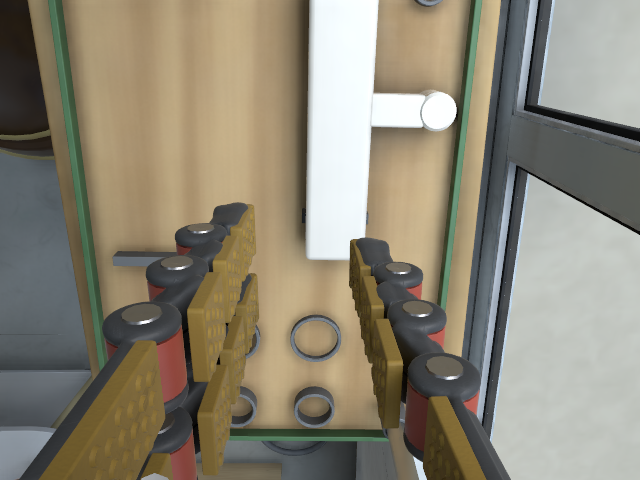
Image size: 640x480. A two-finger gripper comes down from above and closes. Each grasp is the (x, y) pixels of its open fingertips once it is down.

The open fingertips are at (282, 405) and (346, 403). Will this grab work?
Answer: Yes

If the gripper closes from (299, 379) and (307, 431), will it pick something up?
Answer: No

